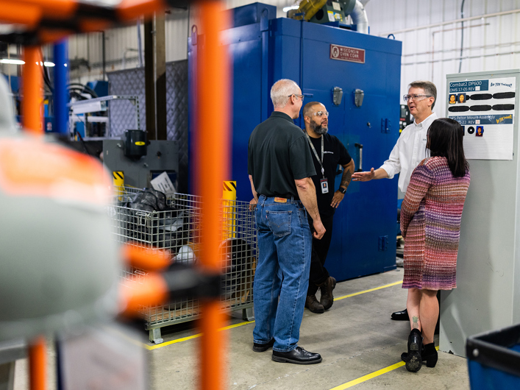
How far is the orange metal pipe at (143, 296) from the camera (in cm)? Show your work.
Endpoints: (119, 293), (167, 293)
Real size ≈ 9.0 cm
Size in the image = 167 − 119 = 48 px
Focal length ≈ 500 px
Depth = focal length × real size / size in the image = 500 × 9.0 / 48 = 93.8 cm
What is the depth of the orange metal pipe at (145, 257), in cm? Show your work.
Endpoints: (121, 252), (170, 263)
Real size ≈ 11.6 cm
Size in the image = √((170 − 121)² + (263 − 252)²) = 50 px
Depth = focal length × real size / size in the image = 500 × 11.6 / 50 = 116.0 cm
